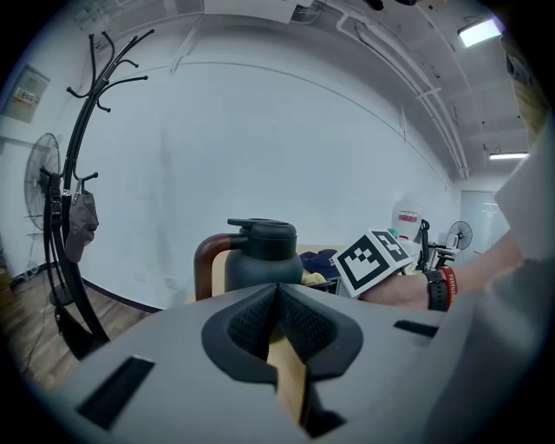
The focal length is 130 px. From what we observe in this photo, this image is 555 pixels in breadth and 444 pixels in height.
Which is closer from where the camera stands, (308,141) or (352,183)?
(308,141)

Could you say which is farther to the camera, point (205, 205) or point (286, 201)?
point (286, 201)

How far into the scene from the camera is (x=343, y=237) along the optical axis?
1096mm

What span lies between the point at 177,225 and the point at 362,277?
3.327 feet

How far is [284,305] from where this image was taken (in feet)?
0.307

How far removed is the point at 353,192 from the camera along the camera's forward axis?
107.8cm

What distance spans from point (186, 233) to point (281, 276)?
876 millimetres

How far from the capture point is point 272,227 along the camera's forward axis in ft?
0.634

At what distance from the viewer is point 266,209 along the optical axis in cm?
90.6

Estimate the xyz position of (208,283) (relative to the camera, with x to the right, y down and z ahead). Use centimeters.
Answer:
(-9.0, 8.5, 15.1)

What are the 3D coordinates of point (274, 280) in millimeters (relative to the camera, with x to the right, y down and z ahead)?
(-4, 91, 181)

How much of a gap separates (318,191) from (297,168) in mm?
238

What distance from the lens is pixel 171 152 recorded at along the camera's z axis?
0.709m

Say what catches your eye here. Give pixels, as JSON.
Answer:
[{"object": "coat stand", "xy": [78, 134]}]

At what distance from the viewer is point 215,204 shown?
823 millimetres

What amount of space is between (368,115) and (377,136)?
256mm

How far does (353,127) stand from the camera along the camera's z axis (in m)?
1.023

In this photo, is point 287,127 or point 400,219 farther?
point 400,219
